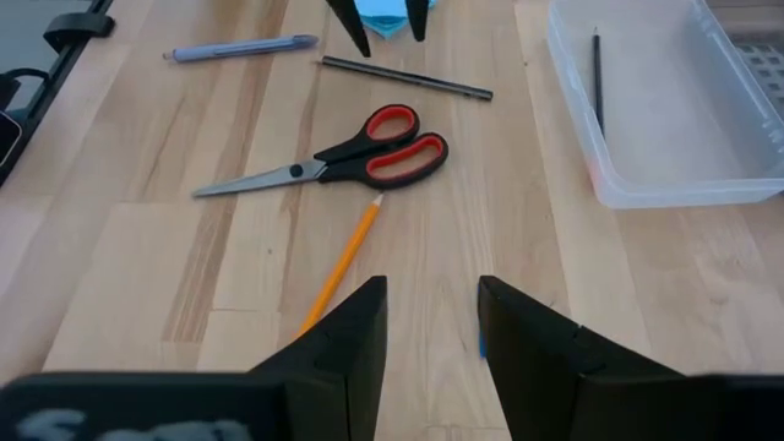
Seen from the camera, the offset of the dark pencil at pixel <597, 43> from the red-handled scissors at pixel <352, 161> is 22.2 cm to the right, 12.1 cm up and 6.5 cm forward.
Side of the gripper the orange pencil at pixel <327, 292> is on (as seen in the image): left
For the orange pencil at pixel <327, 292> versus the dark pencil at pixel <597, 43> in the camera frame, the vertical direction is down.
